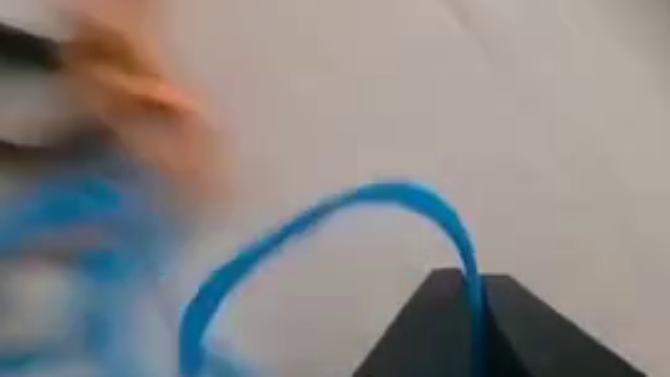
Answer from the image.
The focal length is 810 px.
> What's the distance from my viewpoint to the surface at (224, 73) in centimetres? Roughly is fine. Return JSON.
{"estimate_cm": 21}
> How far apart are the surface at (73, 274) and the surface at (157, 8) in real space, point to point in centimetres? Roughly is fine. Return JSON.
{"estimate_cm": 7}
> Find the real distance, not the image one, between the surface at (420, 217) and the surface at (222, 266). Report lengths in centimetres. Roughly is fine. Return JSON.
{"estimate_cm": 5}
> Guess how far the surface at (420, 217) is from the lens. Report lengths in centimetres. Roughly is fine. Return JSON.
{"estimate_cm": 20}
